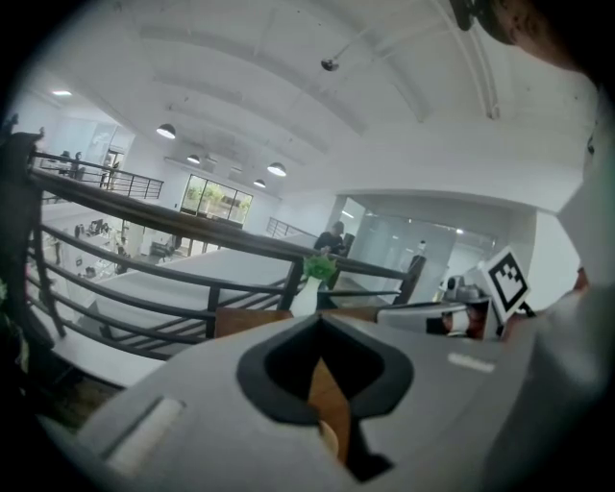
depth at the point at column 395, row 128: 87.6 inches
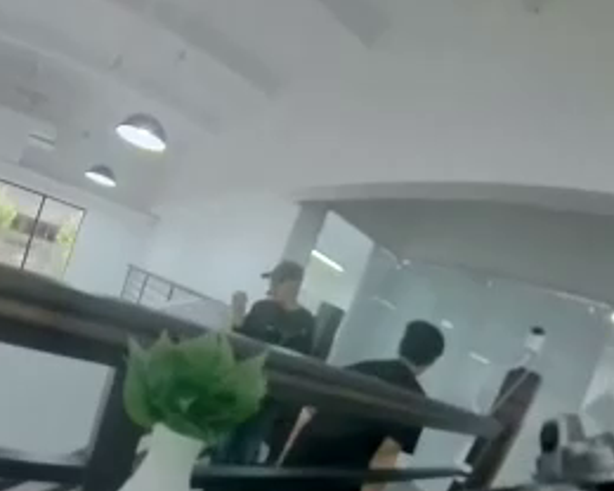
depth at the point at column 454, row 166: 87.7 inches
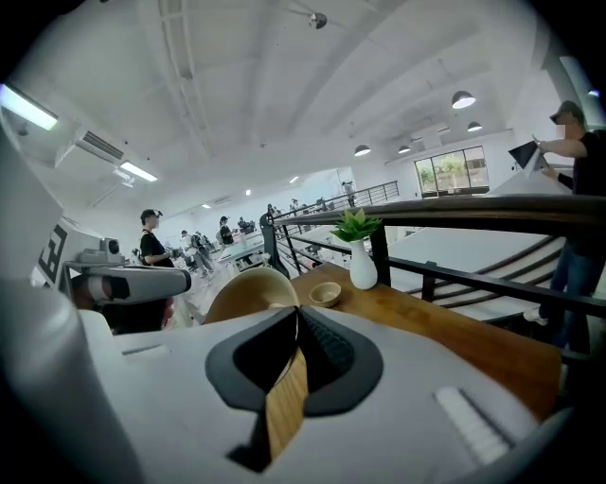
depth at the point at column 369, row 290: 20.5 inches
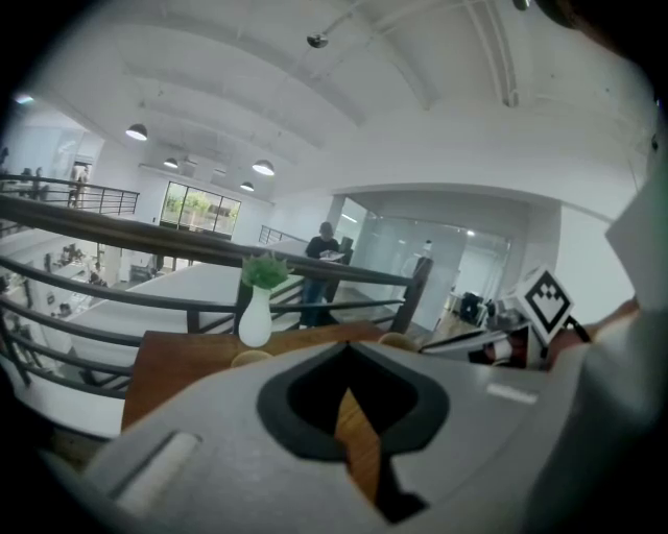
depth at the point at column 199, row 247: 15.5 inches
